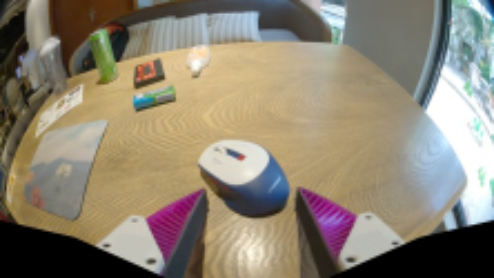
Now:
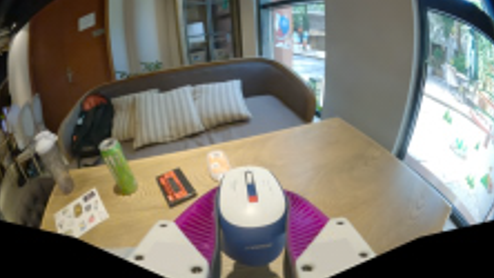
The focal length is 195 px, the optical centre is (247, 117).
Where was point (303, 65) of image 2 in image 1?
[329, 10]
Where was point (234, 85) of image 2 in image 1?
[251, 16]
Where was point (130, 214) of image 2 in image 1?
[99, 97]
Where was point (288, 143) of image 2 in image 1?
[281, 50]
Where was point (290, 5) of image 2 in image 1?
out of view
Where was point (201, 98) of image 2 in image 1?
[215, 25]
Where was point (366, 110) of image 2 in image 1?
[384, 58]
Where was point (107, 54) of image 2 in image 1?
out of view
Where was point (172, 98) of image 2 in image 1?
[186, 24]
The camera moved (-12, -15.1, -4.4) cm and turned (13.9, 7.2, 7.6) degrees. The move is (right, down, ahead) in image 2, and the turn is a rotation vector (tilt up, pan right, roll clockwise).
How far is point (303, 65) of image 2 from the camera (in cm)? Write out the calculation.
Same point in image 1: (329, 10)
Lens distortion: too large to triangulate
Depth by eye ≈ 187.1 cm
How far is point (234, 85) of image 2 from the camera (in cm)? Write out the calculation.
Same point in image 1: (251, 16)
Lens distortion: too large to triangulate
Depth by eye ≈ 141.4 cm
